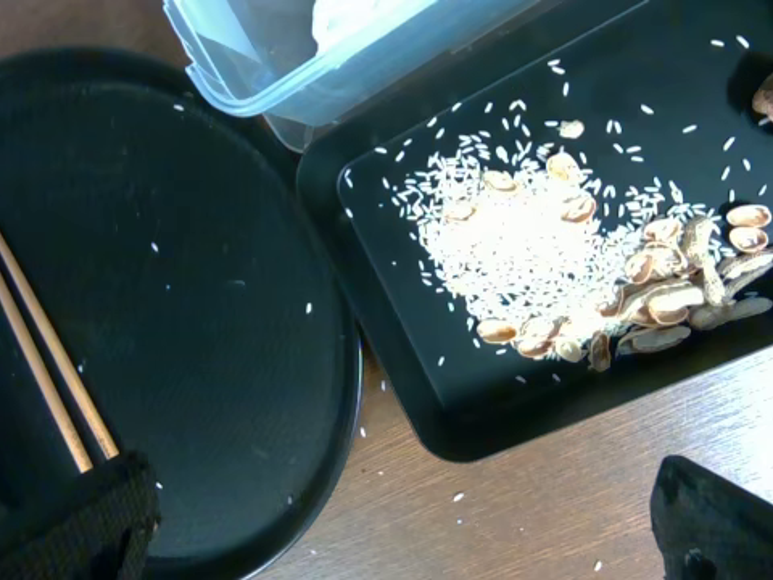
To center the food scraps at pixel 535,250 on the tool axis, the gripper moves 73 millimetres right and 31 millimetres down.
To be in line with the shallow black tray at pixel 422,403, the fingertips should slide 11 millimetres right.
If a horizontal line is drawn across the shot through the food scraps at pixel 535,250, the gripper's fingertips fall below it.
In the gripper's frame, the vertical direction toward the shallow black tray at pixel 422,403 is down.
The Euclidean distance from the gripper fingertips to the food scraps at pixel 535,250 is 218 millimetres.
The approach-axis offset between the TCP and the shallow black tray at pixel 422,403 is 175 millimetres.
